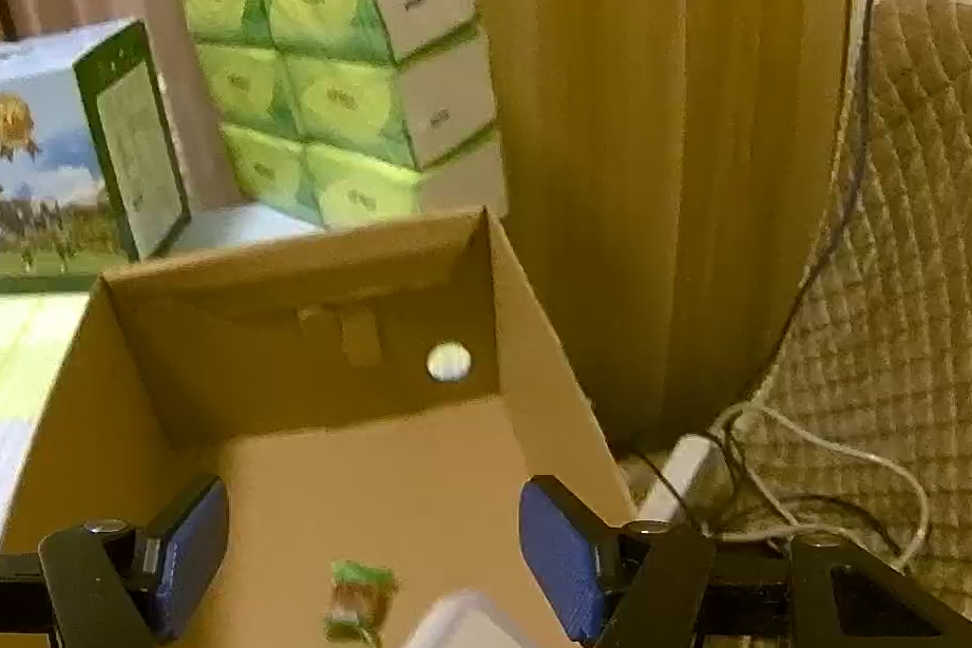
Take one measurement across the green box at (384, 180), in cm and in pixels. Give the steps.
Real size ≈ 15.6 cm
Edge pixels: (313, 187), (502, 170)
Size in the image = sqrt((502 - 313)^2 + (187 - 170)^2) = 190 px
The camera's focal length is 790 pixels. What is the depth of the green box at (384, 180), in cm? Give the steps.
Depth = focal length * real size / size in the image = 790 * 15.6 / 190 = 64.9 cm
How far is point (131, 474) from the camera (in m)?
0.396
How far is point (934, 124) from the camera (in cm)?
52.0
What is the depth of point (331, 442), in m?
0.458
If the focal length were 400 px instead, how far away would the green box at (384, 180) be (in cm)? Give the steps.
Depth = focal length * real size / size in the image = 400 * 15.6 / 190 = 32.8 cm
